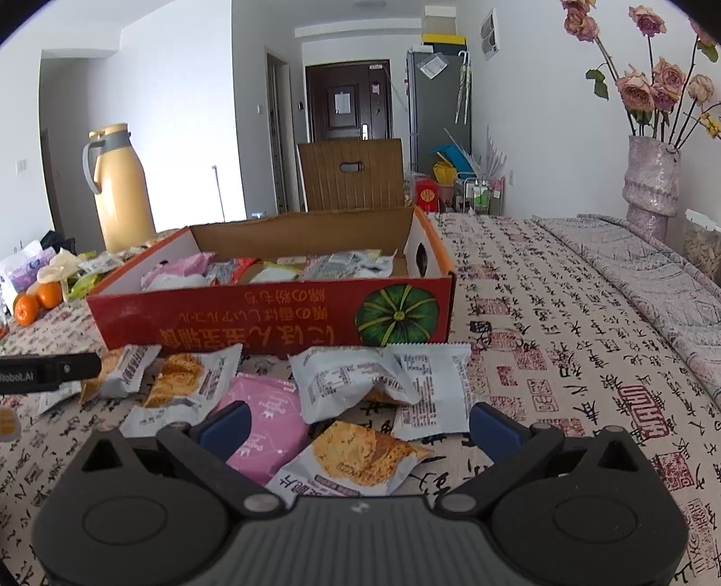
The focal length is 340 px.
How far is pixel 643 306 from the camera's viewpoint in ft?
0.930

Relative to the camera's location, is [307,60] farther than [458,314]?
Yes

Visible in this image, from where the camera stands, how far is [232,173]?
246.4 cm

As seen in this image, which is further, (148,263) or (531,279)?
(531,279)

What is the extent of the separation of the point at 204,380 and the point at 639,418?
12.47 inches

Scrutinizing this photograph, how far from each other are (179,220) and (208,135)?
85.5cm

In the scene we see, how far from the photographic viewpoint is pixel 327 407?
18.3cm

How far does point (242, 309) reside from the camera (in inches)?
8.99

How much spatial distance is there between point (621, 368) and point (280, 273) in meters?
0.341

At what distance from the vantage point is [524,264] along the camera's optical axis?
0.411 metres

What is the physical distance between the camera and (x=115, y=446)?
0.063m

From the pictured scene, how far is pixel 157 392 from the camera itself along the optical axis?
205 millimetres

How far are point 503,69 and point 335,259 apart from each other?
78.86 inches

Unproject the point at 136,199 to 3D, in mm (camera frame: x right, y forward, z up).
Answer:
(-506, 589, 285)

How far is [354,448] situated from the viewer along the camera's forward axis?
0.526ft

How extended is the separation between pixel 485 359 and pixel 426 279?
8.3cm

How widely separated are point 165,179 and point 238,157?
796 mm

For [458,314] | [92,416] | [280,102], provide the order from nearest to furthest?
1. [92,416]
2. [458,314]
3. [280,102]

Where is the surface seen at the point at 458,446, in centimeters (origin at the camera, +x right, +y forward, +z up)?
(5.6, 17.8, -6.9)

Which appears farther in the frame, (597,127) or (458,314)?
(597,127)

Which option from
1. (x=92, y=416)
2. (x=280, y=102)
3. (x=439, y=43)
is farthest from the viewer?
(x=280, y=102)

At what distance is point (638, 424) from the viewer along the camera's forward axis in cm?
16.6

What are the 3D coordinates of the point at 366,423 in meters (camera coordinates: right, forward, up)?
(0.003, 0.199, -0.059)
